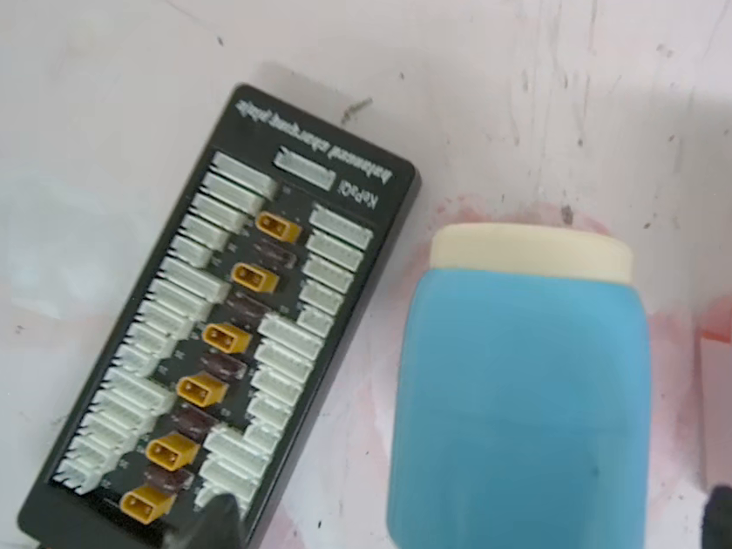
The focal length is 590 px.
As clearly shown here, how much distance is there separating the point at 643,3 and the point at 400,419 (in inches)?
6.37

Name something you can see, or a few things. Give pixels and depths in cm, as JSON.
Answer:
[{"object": "counter", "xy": [554, 3], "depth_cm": 19.5}, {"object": "blue sharpener", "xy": [518, 425], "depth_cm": 11.1}]

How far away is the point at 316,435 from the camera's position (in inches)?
8.15

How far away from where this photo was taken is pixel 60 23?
0.778 ft

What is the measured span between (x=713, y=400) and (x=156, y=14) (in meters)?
0.231

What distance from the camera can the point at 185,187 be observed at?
20.2 cm

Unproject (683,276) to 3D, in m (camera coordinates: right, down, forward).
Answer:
(0.107, 0.001, 0.182)

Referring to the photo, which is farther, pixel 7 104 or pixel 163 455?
pixel 7 104

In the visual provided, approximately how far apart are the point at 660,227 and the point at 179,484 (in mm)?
169

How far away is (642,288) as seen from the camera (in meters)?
0.185

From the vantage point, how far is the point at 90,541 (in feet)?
0.661

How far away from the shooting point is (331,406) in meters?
0.206

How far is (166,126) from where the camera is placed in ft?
0.739

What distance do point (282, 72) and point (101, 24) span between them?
7.3cm

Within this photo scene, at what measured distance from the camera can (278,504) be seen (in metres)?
0.206

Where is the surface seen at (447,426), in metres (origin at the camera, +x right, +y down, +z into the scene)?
(0.017, 0.027, 0.117)

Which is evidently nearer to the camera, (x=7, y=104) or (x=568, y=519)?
(x=568, y=519)

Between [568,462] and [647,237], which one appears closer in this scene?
[568,462]
